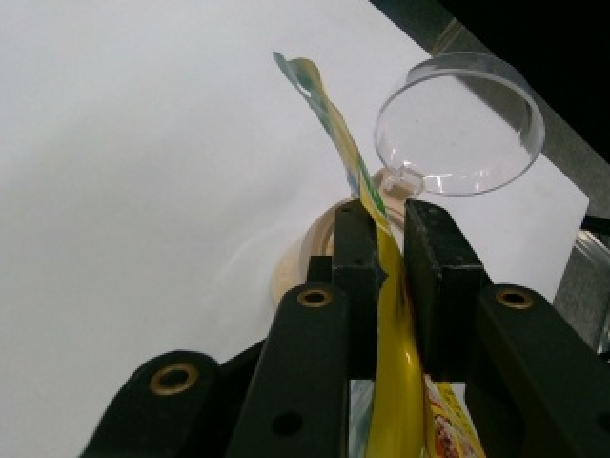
sensor-to-lid distance ... 19.9 cm.
the lid physical width ... 7.5 cm.
